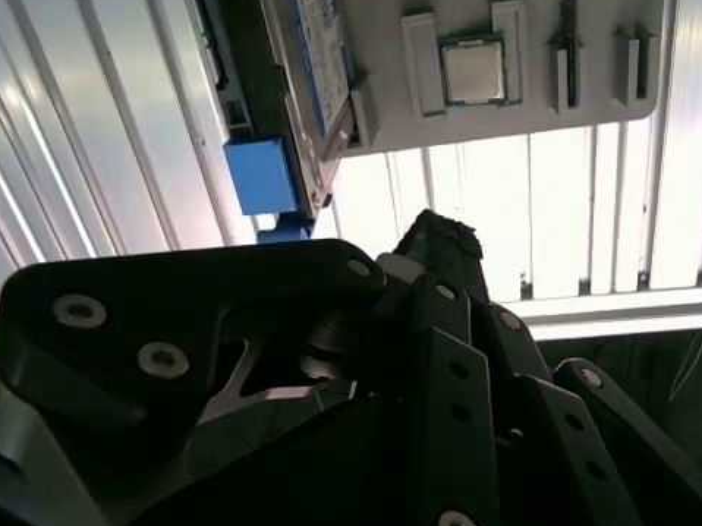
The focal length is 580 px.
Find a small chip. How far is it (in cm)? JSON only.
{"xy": [472, 65], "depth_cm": 31.3}
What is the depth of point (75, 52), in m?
0.336
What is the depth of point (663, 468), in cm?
10.2
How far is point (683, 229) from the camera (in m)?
0.378
